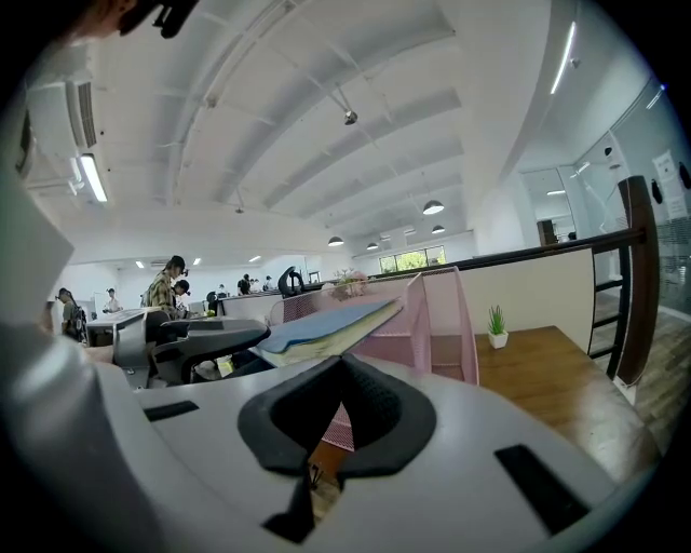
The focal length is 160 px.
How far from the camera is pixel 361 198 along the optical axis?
4.697 m

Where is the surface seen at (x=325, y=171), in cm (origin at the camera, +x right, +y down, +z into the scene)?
(-47.9, -241.1, 349.7)

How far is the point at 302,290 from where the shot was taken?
96.7cm

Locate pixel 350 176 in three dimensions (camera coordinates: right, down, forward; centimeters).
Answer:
(12.1, -247.8, 385.2)

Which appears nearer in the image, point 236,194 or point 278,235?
point 236,194

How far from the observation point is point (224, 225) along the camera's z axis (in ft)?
13.154

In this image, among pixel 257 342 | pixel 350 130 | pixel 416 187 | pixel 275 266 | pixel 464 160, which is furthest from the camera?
pixel 275 266

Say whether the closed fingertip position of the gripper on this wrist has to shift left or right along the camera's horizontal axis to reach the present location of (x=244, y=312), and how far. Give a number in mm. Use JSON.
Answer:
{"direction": "left", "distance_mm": 1188}

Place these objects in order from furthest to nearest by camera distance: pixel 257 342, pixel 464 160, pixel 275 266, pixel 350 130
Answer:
pixel 275 266
pixel 464 160
pixel 350 130
pixel 257 342

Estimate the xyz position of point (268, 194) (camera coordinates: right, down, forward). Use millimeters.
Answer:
(-2149, -2158, 4035)

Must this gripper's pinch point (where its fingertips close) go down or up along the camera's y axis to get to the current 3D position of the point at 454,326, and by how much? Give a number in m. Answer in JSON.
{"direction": "down", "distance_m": 0.160}

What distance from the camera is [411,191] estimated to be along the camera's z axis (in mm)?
4516

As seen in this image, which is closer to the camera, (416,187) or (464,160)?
(464,160)

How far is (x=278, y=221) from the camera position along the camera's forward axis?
196.49 inches

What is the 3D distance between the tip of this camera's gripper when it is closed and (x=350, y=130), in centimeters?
360.4

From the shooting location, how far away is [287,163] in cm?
307.0

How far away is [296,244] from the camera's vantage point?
5.341 m

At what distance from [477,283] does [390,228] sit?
560.4cm

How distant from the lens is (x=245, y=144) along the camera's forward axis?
7.180 ft

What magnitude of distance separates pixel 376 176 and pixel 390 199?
113.7cm

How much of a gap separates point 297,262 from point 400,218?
404.1 centimetres

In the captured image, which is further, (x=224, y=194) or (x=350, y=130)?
(x=224, y=194)

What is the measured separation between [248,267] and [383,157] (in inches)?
202.62

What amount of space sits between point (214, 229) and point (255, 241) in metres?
1.271

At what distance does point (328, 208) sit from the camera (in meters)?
5.031

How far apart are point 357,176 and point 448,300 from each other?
424.5 cm

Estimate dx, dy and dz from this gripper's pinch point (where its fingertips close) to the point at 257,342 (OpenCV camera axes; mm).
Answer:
(-80, 16, 35)
